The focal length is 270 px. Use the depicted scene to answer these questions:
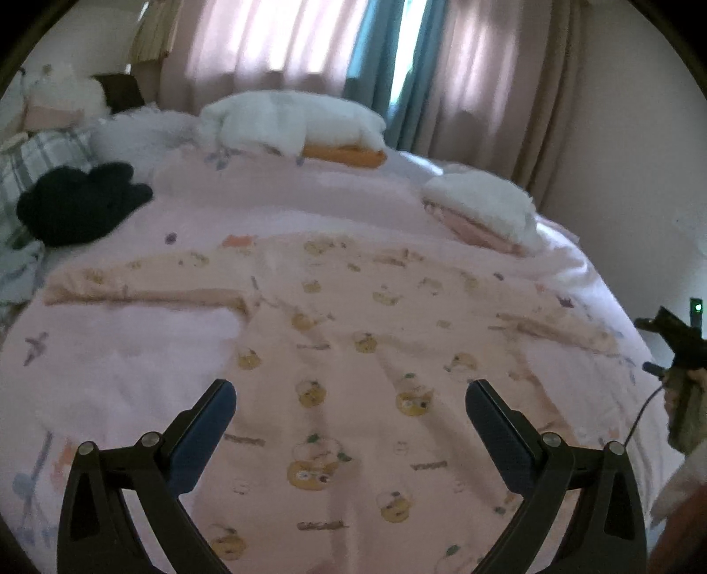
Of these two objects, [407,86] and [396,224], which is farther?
[407,86]

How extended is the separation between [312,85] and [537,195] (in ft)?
4.565

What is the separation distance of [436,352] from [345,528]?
209 mm

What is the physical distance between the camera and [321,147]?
63.0cm

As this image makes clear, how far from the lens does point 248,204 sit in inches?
20.71

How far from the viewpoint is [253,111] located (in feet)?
1.678

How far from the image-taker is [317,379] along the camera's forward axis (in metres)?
0.237

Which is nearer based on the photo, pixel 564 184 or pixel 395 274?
pixel 395 274

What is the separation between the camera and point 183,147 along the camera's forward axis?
1.783ft

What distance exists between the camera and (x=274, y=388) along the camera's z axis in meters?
0.220

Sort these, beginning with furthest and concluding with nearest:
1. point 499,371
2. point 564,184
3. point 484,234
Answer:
point 564,184, point 484,234, point 499,371

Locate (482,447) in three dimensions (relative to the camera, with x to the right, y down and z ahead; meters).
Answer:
(0.113, 0.128, 0.195)

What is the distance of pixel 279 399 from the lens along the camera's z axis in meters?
0.212

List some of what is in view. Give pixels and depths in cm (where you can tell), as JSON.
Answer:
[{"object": "pink sheet", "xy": [133, 353], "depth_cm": 20.4}, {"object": "curtains", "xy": [274, 39]}, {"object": "small long-sleeved garment", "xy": [354, 336], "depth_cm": 29.1}]

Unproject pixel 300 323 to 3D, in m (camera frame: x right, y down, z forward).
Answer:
(-0.056, 0.024, 0.289)

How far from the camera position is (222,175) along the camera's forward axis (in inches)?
21.42

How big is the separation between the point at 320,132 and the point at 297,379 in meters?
0.624

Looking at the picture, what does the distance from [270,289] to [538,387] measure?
357 millimetres
